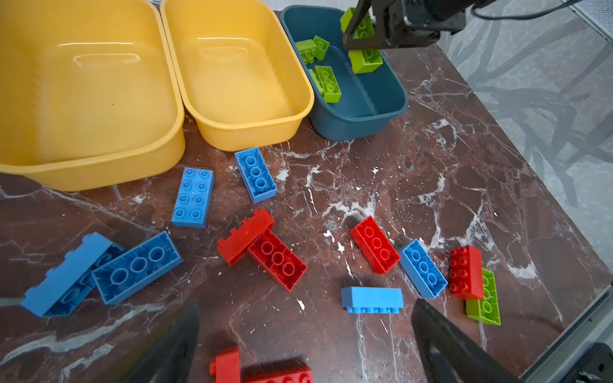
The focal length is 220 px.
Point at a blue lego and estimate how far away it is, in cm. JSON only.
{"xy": [420, 267], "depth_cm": 28.1}
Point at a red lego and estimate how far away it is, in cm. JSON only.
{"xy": [377, 249], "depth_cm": 28.2}
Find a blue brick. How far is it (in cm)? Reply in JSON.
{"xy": [131, 272], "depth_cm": 20.6}
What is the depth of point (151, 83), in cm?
30.6
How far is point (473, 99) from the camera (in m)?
0.537
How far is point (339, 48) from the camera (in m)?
0.450
